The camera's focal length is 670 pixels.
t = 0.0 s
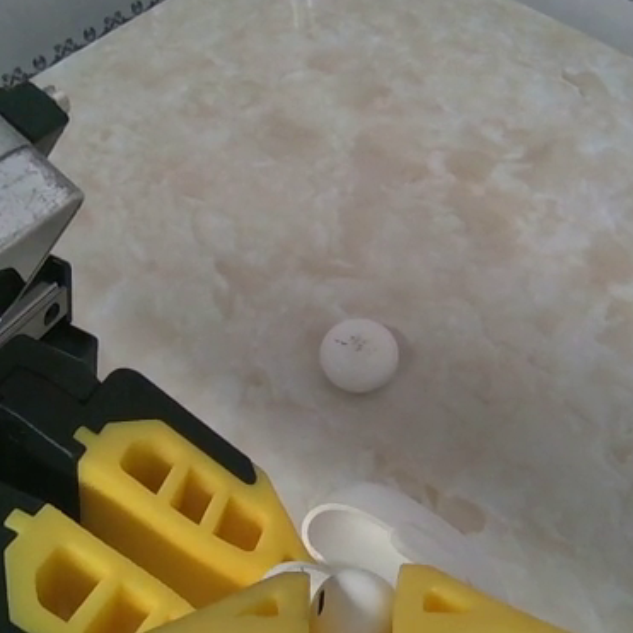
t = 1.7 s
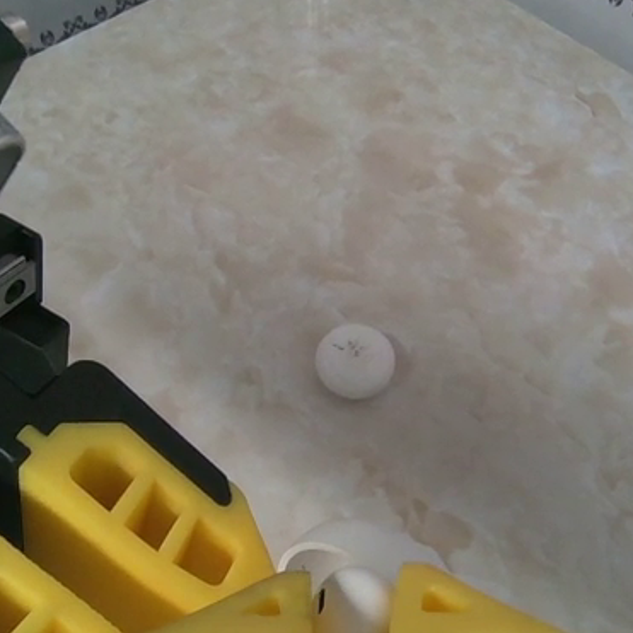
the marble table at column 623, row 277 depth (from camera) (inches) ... 18.7
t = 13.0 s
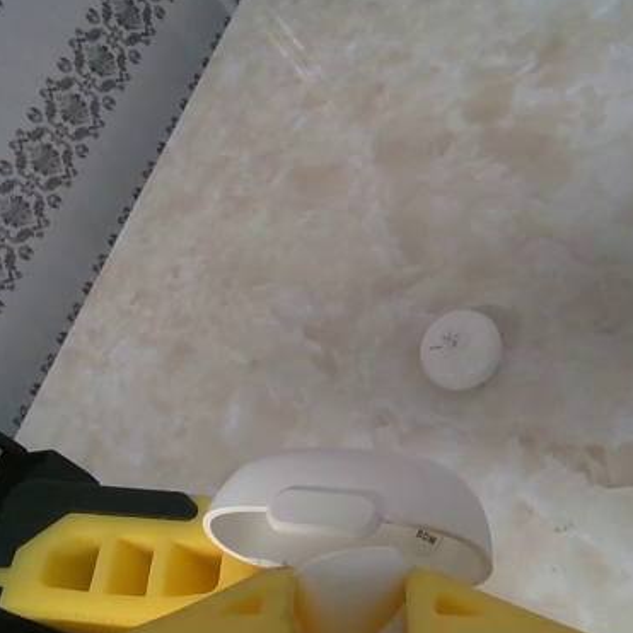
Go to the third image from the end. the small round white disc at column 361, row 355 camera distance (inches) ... 16.4
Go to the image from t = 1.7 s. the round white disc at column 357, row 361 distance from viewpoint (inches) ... 16.2
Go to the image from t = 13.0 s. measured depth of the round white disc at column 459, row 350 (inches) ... 15.4
